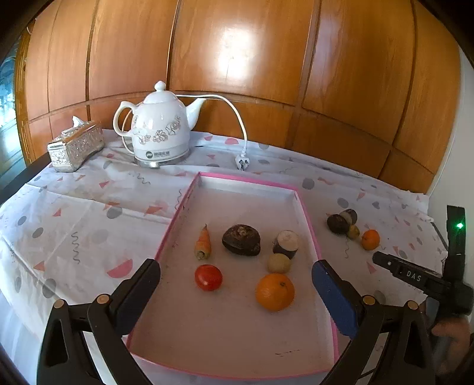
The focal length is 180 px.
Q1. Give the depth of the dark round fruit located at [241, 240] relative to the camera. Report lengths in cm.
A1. Depth: 21.2 centimetres.

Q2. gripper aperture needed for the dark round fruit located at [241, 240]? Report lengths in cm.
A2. Approximately 4.6 centimetres.

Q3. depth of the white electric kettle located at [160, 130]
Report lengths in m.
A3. About 0.335 metres from the camera.

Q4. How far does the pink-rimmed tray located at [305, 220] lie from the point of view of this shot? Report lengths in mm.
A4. Estimated at 261 millimetres.

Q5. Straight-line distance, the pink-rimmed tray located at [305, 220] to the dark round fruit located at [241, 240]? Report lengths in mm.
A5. Roughly 111 millimetres in a straight line.

